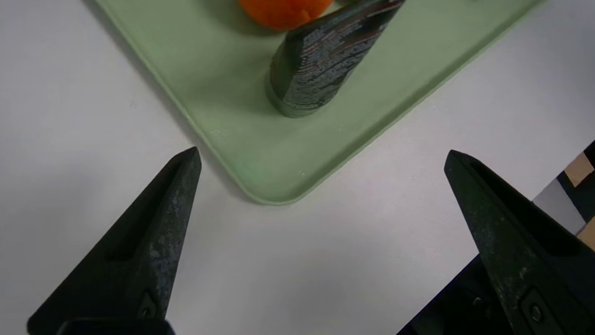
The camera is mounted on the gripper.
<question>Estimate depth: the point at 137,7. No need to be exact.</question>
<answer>About 0.23 m</answer>
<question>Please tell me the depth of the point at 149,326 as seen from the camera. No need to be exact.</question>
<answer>About 0.06 m</answer>
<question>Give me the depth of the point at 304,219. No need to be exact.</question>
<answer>About 0.25 m</answer>
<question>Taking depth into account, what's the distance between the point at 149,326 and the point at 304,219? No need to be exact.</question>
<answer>About 0.19 m</answer>
